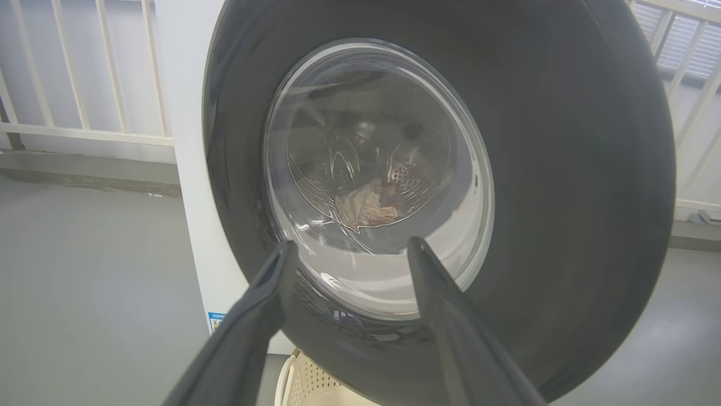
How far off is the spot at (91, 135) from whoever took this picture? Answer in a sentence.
In this image, the depth of the spot at (91, 135) is roughly 42.7 inches.
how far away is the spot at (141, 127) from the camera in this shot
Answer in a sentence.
The depth at the spot at (141, 127) is 42.7 inches.
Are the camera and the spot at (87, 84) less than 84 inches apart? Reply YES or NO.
YES.
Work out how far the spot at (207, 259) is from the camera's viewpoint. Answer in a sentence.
The distance between the lens and the spot at (207, 259) is 18.4 inches.
